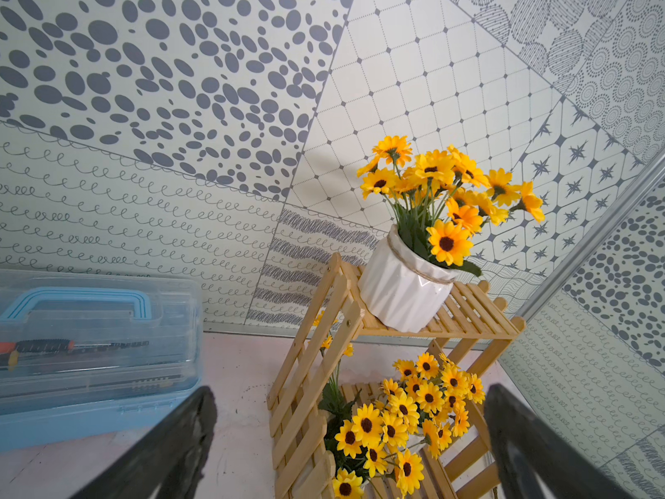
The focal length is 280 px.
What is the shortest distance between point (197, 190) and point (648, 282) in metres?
0.973

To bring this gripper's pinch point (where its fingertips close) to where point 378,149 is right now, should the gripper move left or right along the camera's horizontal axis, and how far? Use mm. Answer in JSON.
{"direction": "right", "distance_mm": 41}

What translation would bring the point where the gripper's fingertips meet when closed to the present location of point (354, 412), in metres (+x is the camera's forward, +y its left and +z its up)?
(0.268, -0.023, -0.148)

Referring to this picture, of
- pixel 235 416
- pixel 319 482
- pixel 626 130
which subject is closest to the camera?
pixel 319 482

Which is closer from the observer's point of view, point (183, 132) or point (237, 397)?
point (183, 132)

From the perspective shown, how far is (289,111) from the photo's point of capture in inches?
15.68

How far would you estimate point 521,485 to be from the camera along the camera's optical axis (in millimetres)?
77

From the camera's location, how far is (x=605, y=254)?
69.0 centimetres

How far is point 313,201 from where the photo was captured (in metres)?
0.482

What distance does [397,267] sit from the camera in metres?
0.272

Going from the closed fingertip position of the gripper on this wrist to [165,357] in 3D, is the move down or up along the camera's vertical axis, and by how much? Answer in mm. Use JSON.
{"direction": "down", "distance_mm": 82}

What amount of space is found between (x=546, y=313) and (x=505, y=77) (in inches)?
26.39

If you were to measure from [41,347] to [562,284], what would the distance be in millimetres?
1077

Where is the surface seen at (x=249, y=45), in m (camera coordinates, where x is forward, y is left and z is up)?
(0.349, 0.102, 0.238)

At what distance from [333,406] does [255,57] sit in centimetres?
43.7

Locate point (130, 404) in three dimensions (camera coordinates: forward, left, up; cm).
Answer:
(34.9, 23.6, -17.1)

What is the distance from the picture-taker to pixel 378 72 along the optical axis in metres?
0.395

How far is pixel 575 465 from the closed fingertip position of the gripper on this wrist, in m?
0.060

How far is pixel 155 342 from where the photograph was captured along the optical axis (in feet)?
1.259

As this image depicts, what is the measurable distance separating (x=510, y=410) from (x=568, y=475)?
0.070 ft

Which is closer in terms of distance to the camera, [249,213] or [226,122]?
[226,122]

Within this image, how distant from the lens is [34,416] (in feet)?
1.015

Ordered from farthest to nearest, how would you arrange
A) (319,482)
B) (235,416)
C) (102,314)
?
(235,416)
(102,314)
(319,482)

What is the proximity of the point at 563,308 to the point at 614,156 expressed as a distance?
39.4 cm

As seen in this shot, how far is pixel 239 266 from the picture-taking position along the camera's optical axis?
0.521 metres

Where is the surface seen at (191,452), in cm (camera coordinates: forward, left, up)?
(8.7, 4.1, -5.6)

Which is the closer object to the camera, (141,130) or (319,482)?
(319,482)
